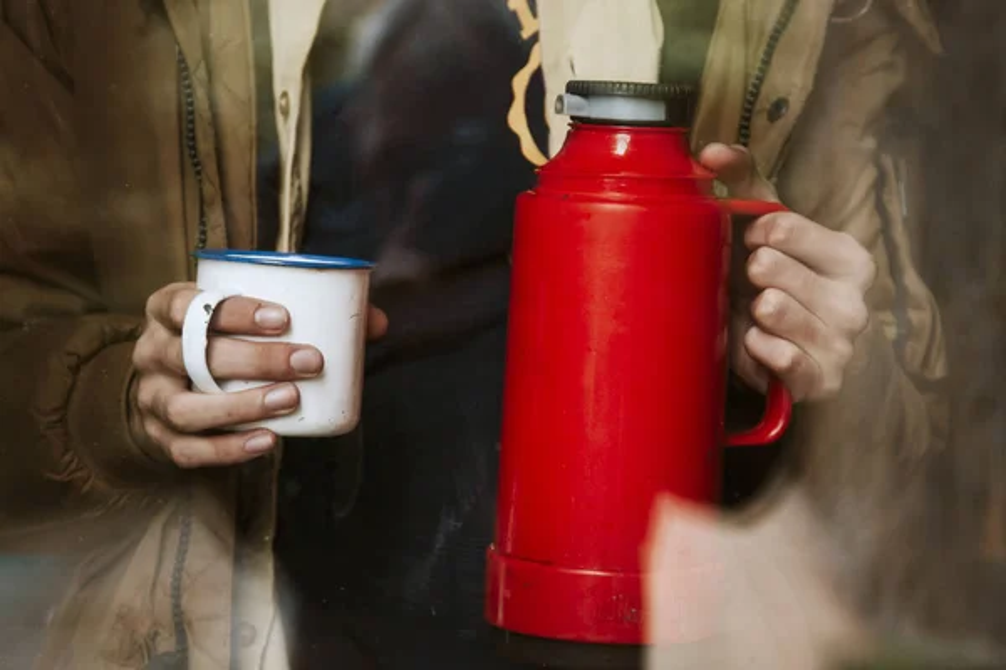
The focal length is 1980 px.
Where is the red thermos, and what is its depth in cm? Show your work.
Position in the image: (612, 362)
Endpoints: (572, 639), (653, 86)
Span in the image = sqrt((653 - 572)^2 + (639 - 86)^2) = 559 px
Actual span: about 26.8 cm
Depth = focal length * actual span / span in the image = 1980 * 26.8 / 559 = 94.9 cm
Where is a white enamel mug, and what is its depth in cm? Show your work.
Position in the image: (311, 324)
Endpoints: (207, 250), (359, 397)
Span in the image = sqrt((359 - 207)^2 + (397 - 250)^2) = 211 px
Actual span: about 10.7 cm
Depth = focal length * actual span / span in the image = 1980 * 10.7 / 211 = 100.4 cm
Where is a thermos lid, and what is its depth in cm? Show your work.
Position in the image: (629, 103)
Endpoints: (555, 101), (694, 106)
Span in the image = sqrt((694 - 555)^2 + (106 - 101)^2) = 139 px
Actual span: about 6.6 cm
Depth = focal length * actual span / span in the image = 1980 * 6.6 / 139 = 94.0 cm
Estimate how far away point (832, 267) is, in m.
1.029
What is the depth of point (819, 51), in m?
1.151
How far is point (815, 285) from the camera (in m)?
1.028
